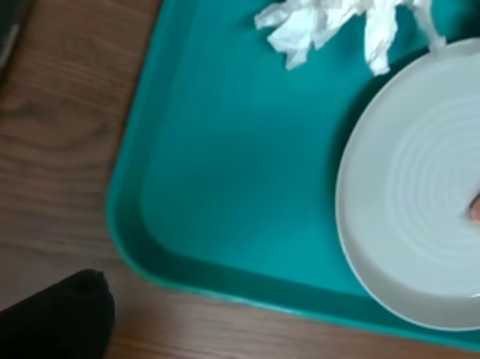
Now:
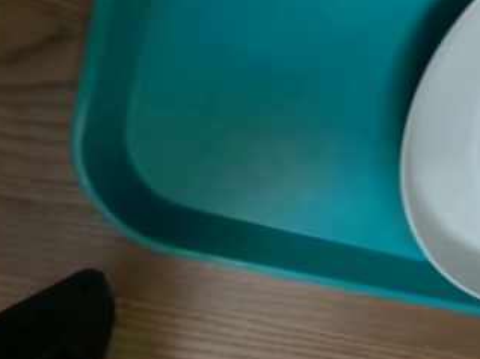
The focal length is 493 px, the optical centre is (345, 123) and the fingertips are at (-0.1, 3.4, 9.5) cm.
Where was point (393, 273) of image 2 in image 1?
[340, 305]
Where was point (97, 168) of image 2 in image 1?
[122, 221]
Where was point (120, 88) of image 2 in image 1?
[142, 163]
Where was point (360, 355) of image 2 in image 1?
out of view
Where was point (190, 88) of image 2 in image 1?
[189, 162]
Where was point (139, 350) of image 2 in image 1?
out of view
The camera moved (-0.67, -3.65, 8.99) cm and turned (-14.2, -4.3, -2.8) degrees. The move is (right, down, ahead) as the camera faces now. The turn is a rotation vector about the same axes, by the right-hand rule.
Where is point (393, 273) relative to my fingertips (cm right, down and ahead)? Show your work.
Same point in image 1: (340, 305)
Lens distortion: small
Corrected for the turn = (340, 305) rotated by (14.2, 4.3, 2.8) degrees = (371, 176)
Parallax in y = 176 − 273 = -97 px
Pixels from centre = 176 − 123 = 53 px
Depth = (focal length × move down − pixels from centre × move ahead) ÷ parallax = (493 × (-3.65) − 53 × 8.99) ÷ (-97) = (-1799.45 − 476.47) ÷ (-97) = -2275.92 ÷ (-97) = 23.5 cm
Right of the camera = (x − centre x) × depth ÷ focal length = (393 − 345) × 23.5 ÷ 493 = 2.3 cm
Down from the camera = (y − centre y) × depth ÷ focal length = (273 − 123) × 23.5 ÷ 493 = 7.2 cm
Offset = (right, down, depth) − fingertips = (2.3, 7.2, 23.5) − (-0.1, 3.4, 9.5) = (2.4, 3.8, 14.0) cm
Would the fingertips close on that exact spot? no
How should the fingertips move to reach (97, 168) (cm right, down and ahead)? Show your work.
Same point in image 1: (122, 221)
Lens distortion: small
Corrected for the turn = (122, 221) rotated by (14.2, 4.3, 2.8) degrees = (167, 87)
Parallax in y = 87 − 168 = -81 px
Pixels from centre = 87 − 123 = -36 px
Depth = (focal length × move down − pixels from centre × move ahead) ÷ parallax = (493 × (-3.65) − (-36) × 8.99) ÷ (-81) = (-1799.45 − (-323.64)) ÷ (-81) = -1475.81 ÷ (-81) = 18.2 cm
Right of the camera = (x − centre x) × depth ÷ focal length = (97 − 345) × 18.2 ÷ 493 = -9.2 cm
Down from the camera = (y − centre y) × depth ÷ focal length = (168 − 123) × 18.2 ÷ 493 = 1.7 cm
Offset = (right, down, depth) − fingertips = (-9.2, 1.7, 18.2) − (-0.1, 3.4, 9.5) = (-9.1, -1.7, 8.7) cm
Would the fingertips close on that exact spot? no
